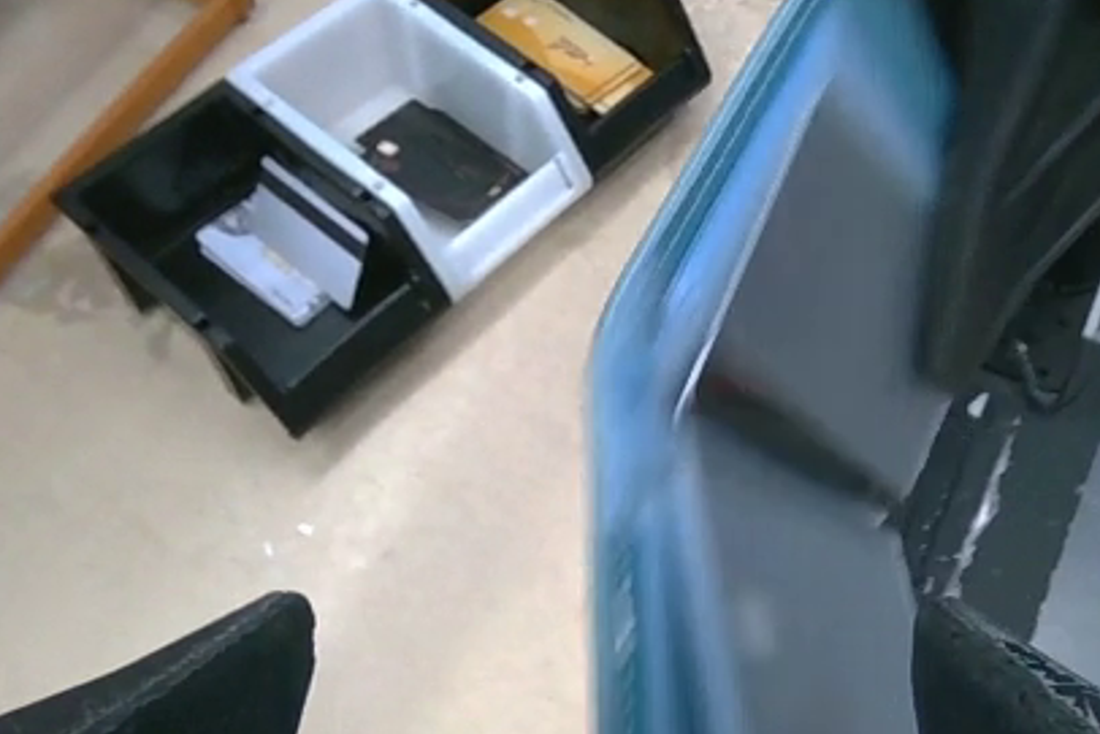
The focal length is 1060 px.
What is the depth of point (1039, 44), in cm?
17.5
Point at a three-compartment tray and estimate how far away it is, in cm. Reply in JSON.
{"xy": [402, 41], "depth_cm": 67.0}
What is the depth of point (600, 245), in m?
0.671
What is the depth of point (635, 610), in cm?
13.9
